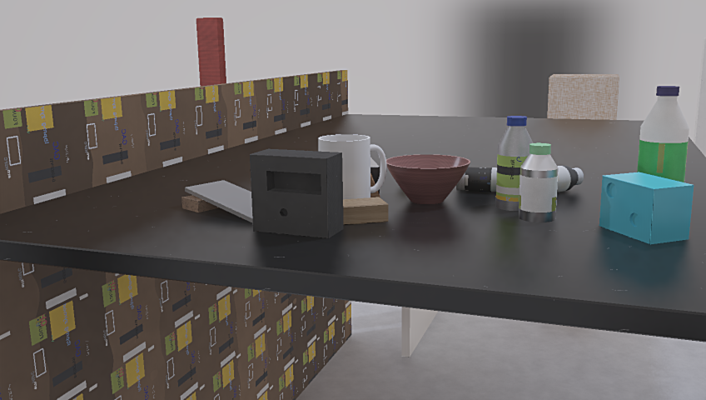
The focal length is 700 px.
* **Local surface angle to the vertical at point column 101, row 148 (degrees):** 0
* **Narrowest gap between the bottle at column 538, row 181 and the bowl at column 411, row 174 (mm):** 100
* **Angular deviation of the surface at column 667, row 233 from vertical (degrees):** 0
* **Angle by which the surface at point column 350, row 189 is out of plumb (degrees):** 0
